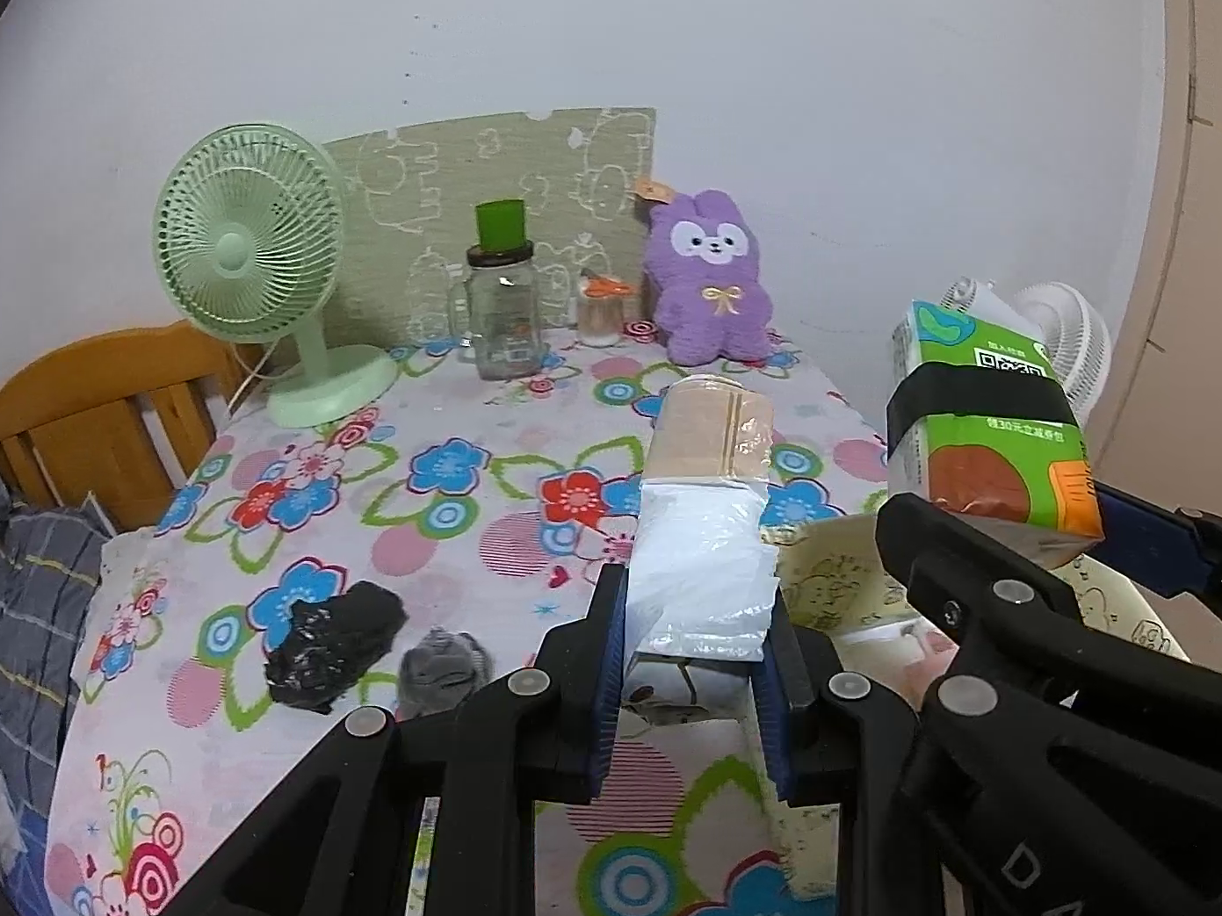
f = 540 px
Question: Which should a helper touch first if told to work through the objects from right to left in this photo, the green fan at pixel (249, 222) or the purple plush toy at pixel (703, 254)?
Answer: the purple plush toy

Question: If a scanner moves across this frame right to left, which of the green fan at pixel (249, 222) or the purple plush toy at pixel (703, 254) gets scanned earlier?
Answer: the purple plush toy

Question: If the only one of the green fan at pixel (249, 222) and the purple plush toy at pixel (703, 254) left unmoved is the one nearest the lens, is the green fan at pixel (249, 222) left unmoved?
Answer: yes

